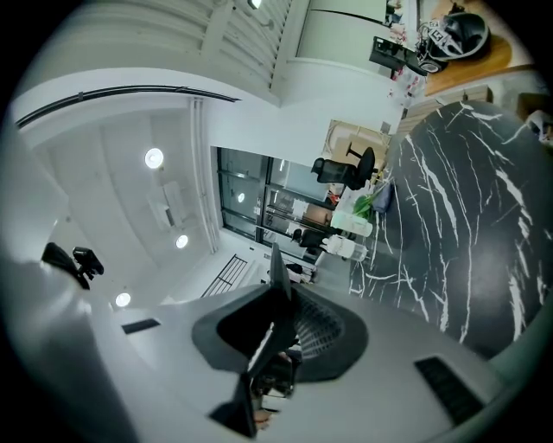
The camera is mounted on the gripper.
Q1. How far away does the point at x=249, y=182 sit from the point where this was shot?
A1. 4.20 m

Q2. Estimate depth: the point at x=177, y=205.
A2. 3.72 m

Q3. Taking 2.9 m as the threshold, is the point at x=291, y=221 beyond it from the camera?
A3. Yes

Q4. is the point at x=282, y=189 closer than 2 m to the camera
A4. No

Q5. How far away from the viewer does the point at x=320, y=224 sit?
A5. 3.87 m

